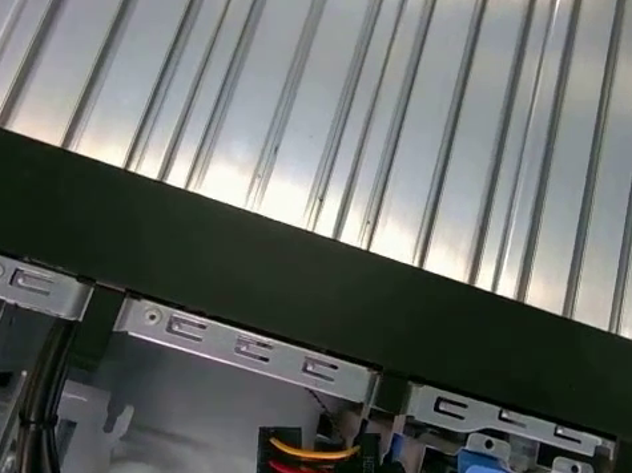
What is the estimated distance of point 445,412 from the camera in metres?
0.172

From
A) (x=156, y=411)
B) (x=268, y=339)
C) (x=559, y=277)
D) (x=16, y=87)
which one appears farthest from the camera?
(x=559, y=277)

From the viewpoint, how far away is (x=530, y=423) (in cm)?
17.5

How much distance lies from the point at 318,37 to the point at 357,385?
0.971 feet

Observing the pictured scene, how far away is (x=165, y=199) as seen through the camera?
0.169m

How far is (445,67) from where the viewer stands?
0.406 metres

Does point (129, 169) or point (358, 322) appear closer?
point (358, 322)

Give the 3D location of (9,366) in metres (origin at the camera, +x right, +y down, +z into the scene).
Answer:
(-0.106, 0.045, 0.184)

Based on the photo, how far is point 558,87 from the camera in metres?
0.421

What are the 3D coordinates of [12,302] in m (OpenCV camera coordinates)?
(-0.092, 0.020, 0.161)

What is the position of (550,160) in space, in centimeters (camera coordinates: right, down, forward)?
(18.2, -6.0, 40.4)

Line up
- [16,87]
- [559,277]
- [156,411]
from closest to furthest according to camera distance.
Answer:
[156,411], [16,87], [559,277]

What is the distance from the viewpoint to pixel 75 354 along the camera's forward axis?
0.158 metres

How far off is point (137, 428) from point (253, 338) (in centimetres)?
18.7

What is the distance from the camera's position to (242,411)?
32.3cm

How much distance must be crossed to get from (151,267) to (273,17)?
0.282m

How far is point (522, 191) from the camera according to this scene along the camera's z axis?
0.394 metres

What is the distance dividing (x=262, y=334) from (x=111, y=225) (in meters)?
0.058

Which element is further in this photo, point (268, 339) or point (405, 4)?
point (405, 4)

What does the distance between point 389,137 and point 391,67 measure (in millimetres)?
56

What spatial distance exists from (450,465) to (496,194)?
0.825 ft

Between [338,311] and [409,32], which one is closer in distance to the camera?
[338,311]

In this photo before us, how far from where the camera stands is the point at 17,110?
0.346 m
